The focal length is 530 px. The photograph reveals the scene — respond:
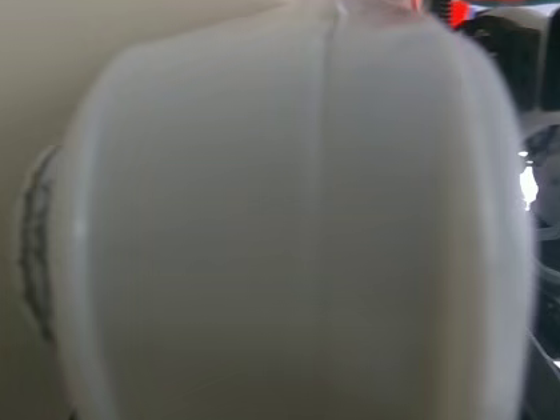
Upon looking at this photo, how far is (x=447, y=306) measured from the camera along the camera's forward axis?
61 millimetres

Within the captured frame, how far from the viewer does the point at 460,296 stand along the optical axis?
6.1cm

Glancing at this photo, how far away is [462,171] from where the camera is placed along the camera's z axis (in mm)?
66

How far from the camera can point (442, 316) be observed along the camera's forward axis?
0.198 ft
